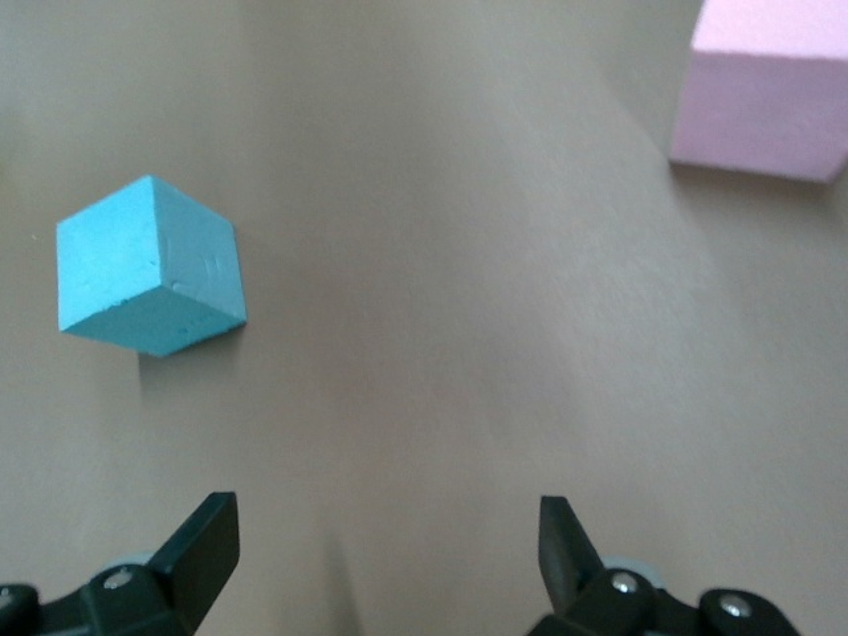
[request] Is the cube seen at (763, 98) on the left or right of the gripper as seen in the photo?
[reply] right
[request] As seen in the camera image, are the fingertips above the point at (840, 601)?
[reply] yes
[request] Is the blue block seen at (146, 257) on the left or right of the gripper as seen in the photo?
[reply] left
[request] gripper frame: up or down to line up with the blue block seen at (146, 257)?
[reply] up
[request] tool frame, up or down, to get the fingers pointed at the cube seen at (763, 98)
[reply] up
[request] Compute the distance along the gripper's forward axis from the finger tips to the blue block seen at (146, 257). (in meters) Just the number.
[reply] 0.073
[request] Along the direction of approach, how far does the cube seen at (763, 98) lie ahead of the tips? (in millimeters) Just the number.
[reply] 22
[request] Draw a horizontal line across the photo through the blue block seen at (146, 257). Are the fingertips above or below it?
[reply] below
